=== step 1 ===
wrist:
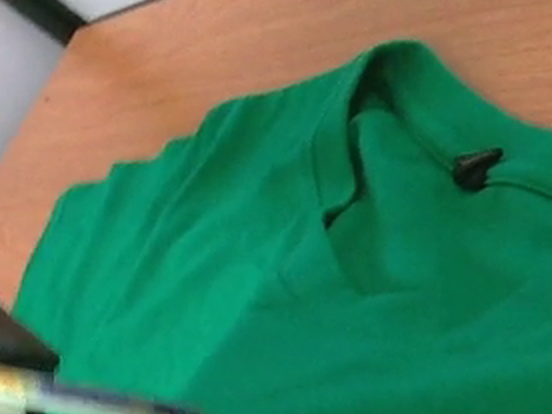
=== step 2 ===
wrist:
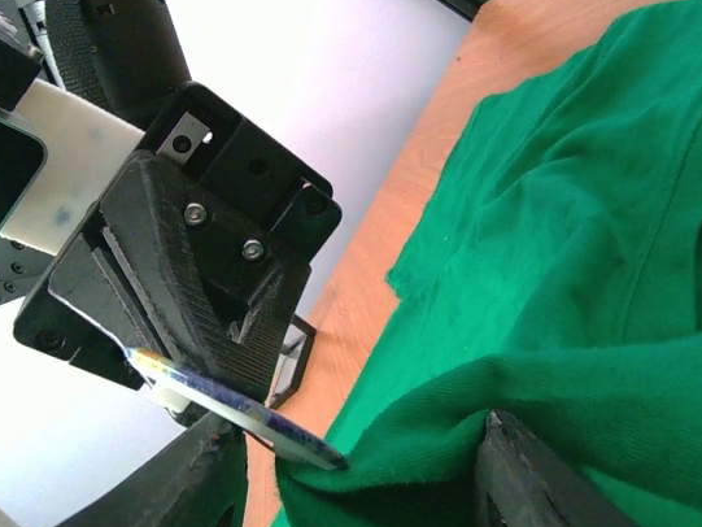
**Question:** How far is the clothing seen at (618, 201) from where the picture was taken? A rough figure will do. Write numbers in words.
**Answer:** twenty centimetres

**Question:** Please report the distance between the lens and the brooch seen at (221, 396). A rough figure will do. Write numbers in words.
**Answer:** nine centimetres

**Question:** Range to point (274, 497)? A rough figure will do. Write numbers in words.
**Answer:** forty-three centimetres

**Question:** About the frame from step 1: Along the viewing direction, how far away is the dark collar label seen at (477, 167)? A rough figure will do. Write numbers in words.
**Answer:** twenty-five centimetres

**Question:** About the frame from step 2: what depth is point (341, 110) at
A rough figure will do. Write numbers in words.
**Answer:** seventy centimetres

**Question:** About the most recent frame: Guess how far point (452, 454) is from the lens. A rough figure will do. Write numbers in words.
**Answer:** nine centimetres

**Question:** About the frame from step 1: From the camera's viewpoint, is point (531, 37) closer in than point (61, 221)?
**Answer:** yep

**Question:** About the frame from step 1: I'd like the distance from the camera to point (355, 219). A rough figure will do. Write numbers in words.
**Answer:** twenty-eight centimetres

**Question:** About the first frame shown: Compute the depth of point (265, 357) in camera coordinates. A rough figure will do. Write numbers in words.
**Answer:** twenty-seven centimetres

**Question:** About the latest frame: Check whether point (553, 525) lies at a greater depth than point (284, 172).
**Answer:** nope

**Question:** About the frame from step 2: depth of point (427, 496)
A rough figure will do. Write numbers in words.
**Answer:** nine centimetres

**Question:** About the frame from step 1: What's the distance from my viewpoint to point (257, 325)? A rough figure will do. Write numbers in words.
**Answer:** twenty-eight centimetres

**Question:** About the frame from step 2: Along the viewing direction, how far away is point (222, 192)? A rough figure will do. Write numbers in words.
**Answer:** seventeen centimetres

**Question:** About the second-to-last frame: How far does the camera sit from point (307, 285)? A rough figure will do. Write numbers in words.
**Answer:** twenty-eight centimetres

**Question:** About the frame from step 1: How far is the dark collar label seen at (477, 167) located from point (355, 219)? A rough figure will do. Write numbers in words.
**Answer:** five centimetres

